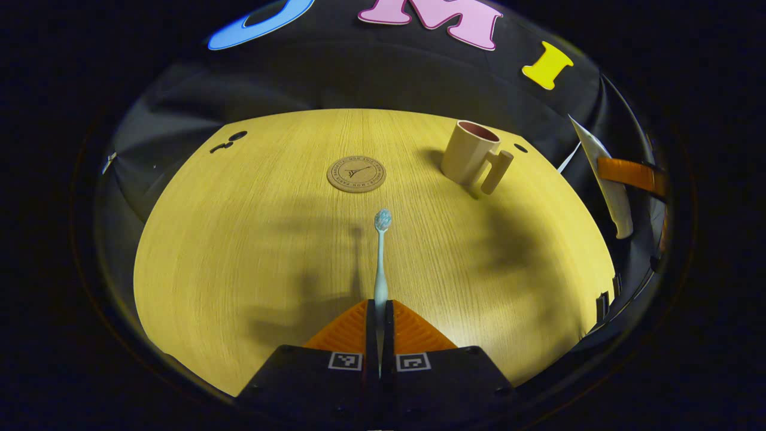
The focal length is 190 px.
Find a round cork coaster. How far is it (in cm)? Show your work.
Location: (357, 171)
Edges: (327, 174), (385, 174)
Span in pixels = 385 - 327 = 58 px
Real span ≈ 8.6 cm
Depth = focal length · real span / span in pixels = 190 · 8.6 / 58 = 28.2 cm
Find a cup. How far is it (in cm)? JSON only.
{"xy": [471, 153], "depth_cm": 23.5}
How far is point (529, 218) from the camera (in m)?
0.258
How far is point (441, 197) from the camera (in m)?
0.263
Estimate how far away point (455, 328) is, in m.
0.154
